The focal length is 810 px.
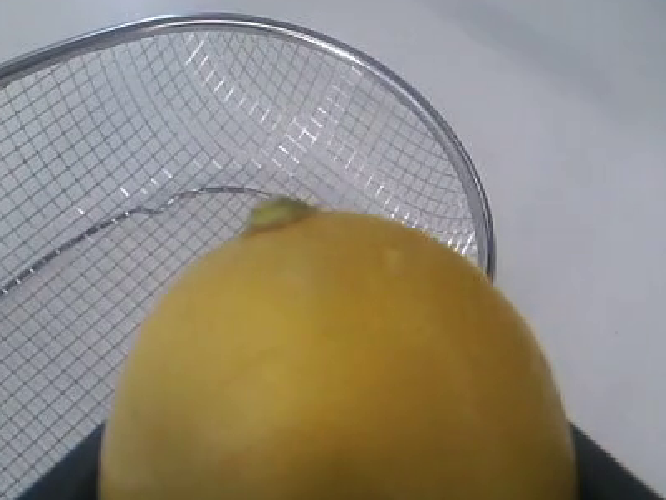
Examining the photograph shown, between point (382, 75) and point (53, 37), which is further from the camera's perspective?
point (53, 37)

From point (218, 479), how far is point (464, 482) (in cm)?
2.3

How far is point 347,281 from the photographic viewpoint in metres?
0.086

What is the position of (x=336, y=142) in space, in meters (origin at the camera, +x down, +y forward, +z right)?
(-0.048, 0.366, 0.001)

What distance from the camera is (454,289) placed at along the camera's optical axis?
0.294 ft

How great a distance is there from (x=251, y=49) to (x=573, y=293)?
180mm

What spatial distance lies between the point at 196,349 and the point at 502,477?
3.3cm

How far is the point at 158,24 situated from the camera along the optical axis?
326 millimetres

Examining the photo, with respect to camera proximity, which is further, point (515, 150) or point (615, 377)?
point (515, 150)

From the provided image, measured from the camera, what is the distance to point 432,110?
33.3 cm

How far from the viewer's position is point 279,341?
0.081 metres

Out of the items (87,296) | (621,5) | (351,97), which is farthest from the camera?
(621,5)

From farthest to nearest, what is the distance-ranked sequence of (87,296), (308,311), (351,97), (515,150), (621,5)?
(621,5)
(515,150)
(351,97)
(87,296)
(308,311)

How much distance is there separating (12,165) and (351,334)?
28.8 cm

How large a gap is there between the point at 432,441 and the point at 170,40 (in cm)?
31.8

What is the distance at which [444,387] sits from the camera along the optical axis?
0.266 feet

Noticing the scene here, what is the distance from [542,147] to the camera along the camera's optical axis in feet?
1.358

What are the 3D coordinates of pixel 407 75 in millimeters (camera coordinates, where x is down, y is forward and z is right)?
(-90, 424, 39)

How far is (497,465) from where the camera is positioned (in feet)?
0.266

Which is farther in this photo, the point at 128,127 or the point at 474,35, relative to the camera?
the point at 474,35

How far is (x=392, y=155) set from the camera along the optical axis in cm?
35.7

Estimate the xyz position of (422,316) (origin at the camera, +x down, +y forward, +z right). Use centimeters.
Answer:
(0.7, 8.5, 0.9)

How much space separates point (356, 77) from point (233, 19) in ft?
0.186
